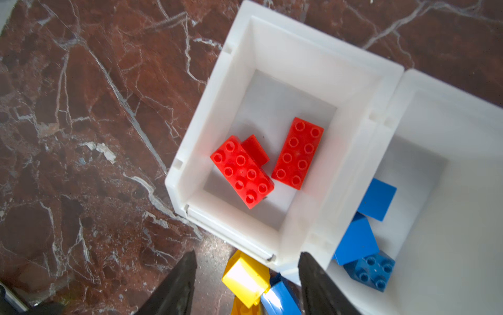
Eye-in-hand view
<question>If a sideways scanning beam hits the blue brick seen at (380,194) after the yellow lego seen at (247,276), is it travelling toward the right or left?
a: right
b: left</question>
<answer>a: right</answer>
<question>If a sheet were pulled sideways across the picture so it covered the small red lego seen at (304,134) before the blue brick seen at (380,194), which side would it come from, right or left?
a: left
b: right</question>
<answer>a: left</answer>
